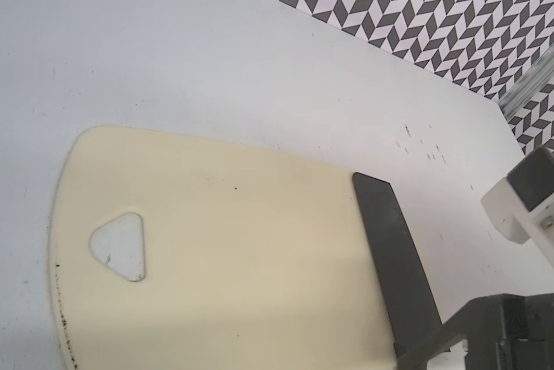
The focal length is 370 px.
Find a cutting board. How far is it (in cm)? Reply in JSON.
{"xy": [243, 306], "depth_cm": 26.3}
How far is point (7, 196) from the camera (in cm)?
21.8
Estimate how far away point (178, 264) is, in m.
0.25
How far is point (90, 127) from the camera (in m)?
0.27
